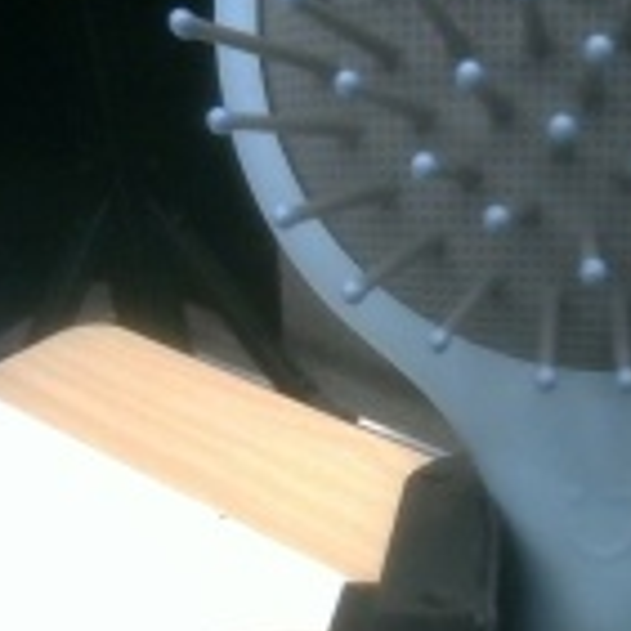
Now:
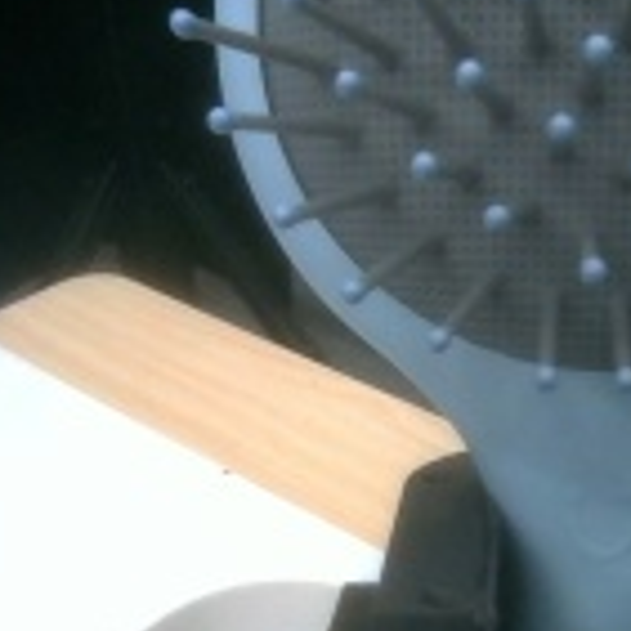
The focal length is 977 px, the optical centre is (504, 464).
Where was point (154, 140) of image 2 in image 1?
[143, 181]
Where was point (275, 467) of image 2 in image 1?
[269, 511]
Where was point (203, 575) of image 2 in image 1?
[203, 618]
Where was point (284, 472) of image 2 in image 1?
[278, 515]
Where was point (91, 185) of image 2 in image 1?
[82, 227]
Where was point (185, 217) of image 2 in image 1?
[176, 254]
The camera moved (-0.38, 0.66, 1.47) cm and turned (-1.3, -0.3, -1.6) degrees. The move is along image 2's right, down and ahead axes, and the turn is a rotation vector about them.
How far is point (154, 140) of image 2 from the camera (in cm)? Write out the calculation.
Same point in image 1: (143, 181)
Lens distortion: small
Without the rotation = (143, 181) rotated by (1.3, 0.3, 1.6) degrees = (155, 147)
Disparity in y = 147 − 140 = 7 px, too small to triangulate
Depth ≈ 137.5 cm
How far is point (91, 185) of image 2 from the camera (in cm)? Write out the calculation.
Same point in image 1: (82, 227)
Lens distortion: small
Without the rotation = (82, 227) rotated by (1.3, 0.3, 1.6) degrees = (93, 192)
Disparity in y = 192 − 185 = 7 px, too small to triangulate
Depth ≈ 130.0 cm
